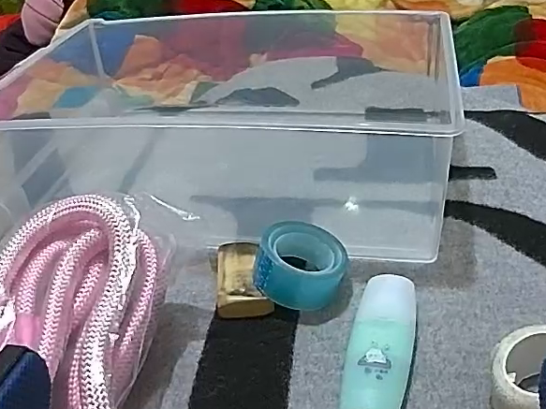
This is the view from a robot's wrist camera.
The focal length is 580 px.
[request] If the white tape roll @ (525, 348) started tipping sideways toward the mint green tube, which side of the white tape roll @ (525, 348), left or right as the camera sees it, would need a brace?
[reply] left
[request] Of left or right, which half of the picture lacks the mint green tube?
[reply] left
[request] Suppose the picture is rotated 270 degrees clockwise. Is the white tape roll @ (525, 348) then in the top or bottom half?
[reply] top
